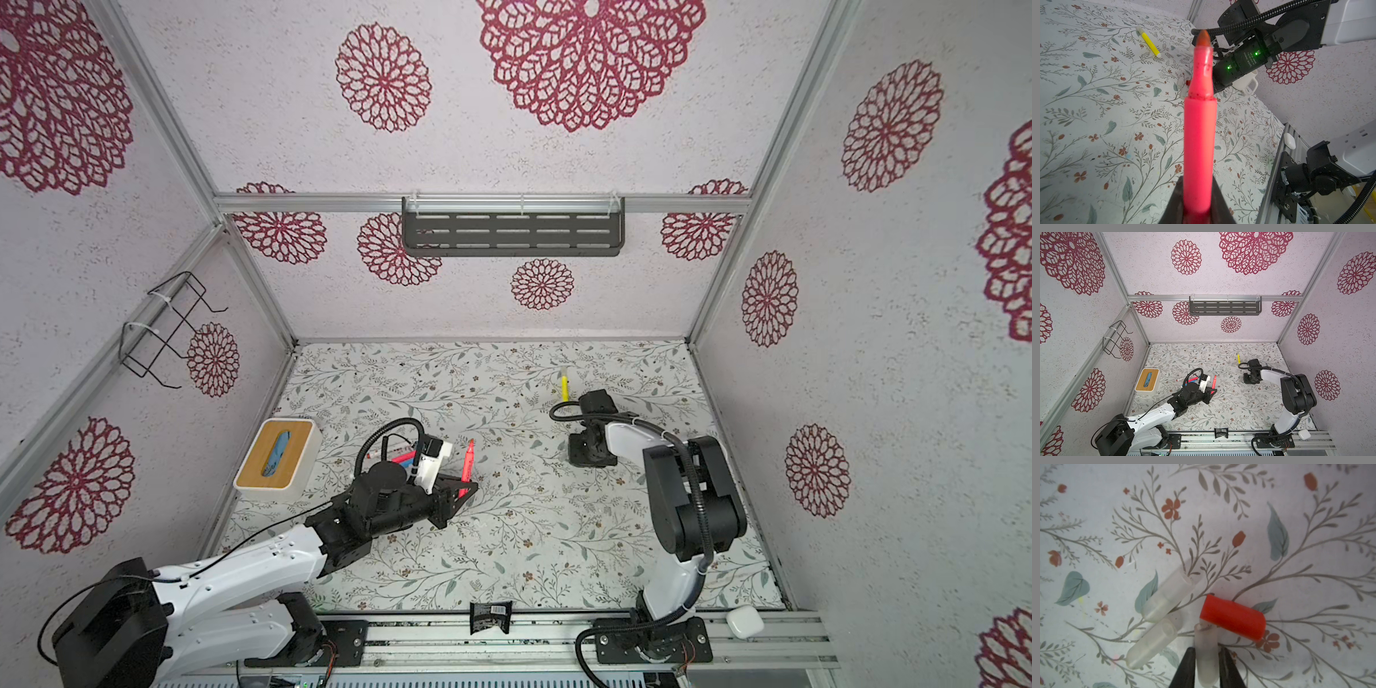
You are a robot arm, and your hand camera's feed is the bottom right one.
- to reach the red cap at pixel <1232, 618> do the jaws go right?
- yes
